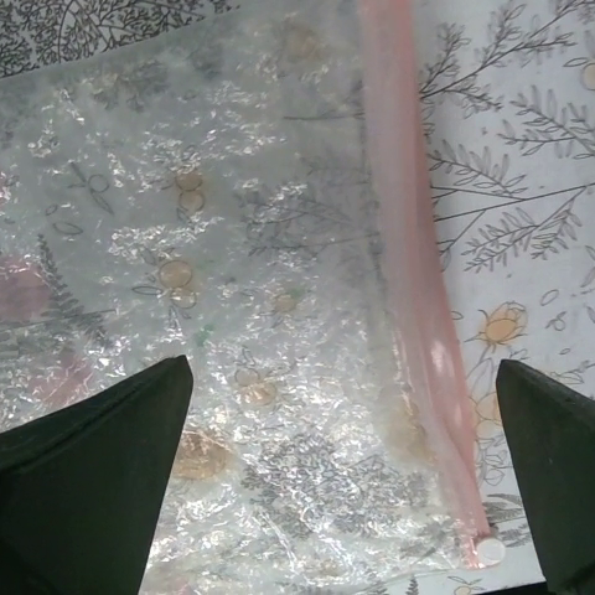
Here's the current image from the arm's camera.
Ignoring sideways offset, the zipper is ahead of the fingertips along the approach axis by 6.8cm.
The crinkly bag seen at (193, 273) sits 20.4cm from the camera.
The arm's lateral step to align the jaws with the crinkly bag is 5.7cm to the left.
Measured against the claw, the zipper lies right.
